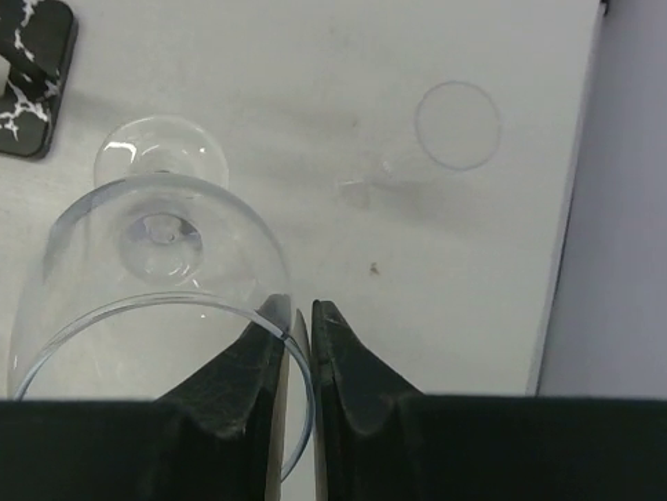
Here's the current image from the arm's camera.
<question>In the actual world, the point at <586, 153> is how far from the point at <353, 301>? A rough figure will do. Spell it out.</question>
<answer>Three hundred ten millimetres</answer>
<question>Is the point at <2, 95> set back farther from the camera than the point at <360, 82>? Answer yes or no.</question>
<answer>No</answer>
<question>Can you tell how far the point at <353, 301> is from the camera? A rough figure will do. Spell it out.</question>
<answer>Five hundred fourteen millimetres</answer>
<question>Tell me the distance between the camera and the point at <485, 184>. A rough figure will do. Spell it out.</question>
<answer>Five hundred forty-seven millimetres</answer>
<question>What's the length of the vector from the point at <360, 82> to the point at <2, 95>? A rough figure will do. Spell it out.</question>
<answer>Three hundred fifteen millimetres</answer>
